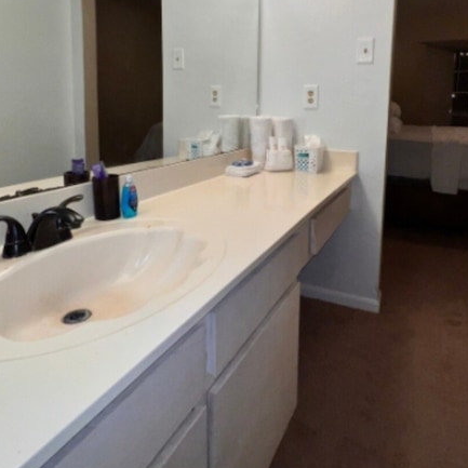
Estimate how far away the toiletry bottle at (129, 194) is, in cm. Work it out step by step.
Opposite edges: (129, 175), (129, 219)
True size ≈ 12.4 cm
Apparent size = 219 - 175 = 44 px
Focal length ≈ 400 px
Distance = focal length · true size / apparent size = 400 · 12.4 / 44 = 112.7 cm
